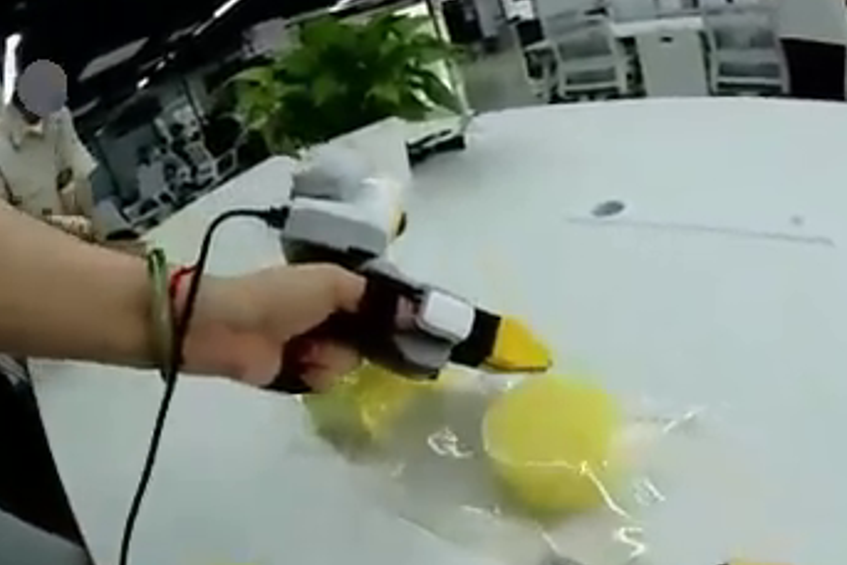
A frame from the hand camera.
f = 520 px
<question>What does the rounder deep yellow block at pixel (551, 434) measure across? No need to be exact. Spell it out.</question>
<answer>sixty-nine millimetres</answer>
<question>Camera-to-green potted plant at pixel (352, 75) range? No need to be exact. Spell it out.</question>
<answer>seven hundred one millimetres</answer>
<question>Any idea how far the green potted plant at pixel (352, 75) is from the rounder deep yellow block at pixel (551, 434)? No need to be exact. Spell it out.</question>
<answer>six hundred seventy-four millimetres</answer>
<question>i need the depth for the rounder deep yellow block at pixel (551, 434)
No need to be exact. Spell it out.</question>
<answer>two hundred sixty-eight millimetres</answer>
